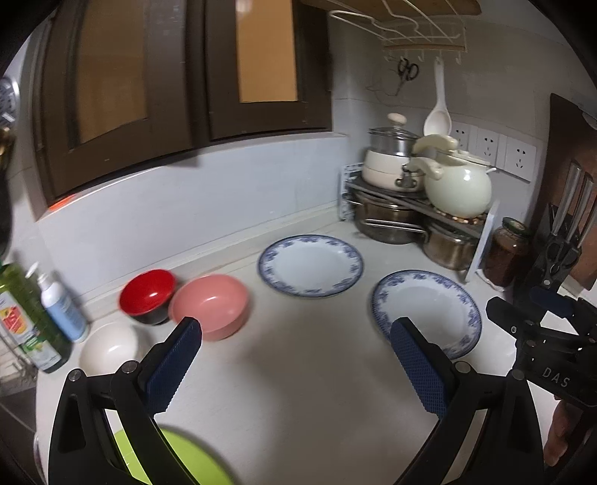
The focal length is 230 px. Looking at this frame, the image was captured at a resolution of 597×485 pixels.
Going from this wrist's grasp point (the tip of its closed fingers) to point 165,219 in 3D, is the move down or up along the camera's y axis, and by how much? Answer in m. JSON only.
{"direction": "up", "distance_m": 0.100}

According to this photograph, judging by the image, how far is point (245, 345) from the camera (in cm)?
32.0

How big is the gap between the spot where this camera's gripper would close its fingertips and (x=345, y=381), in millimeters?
199

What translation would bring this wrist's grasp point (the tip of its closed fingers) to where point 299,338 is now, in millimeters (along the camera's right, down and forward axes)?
(5, 93, 200)

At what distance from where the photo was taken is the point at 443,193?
36.1 cm

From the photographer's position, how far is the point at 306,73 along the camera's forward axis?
0.46 meters

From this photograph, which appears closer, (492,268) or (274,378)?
(274,378)

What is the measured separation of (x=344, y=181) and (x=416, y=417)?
0.54 meters

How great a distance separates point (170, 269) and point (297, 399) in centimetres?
34.2

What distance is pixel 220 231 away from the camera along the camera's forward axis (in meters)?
0.47

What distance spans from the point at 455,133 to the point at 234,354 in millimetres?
688

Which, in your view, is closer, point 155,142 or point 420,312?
point 155,142

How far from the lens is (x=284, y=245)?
1.752 feet

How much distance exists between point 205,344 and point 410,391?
30.8 centimetres

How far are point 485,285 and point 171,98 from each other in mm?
712

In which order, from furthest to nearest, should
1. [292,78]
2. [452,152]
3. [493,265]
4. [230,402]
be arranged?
[292,78] > [493,265] > [452,152] > [230,402]

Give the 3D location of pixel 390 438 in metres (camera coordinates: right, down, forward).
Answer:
(0.111, 0.217, 0.185)

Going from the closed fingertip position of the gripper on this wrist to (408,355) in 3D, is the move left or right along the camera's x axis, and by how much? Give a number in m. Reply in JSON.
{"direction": "right", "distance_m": 0.049}

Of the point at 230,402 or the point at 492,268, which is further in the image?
the point at 492,268

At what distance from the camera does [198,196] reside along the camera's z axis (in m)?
0.41

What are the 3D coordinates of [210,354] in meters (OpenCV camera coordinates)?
(-0.129, 0.151, 0.304)

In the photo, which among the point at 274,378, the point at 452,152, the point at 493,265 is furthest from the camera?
the point at 493,265

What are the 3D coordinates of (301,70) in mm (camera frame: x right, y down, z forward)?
(14, -475, 455)

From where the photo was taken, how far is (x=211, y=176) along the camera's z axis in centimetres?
40.4

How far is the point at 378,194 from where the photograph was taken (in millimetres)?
495

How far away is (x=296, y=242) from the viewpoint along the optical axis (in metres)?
0.55

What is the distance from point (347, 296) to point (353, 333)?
0.279 ft
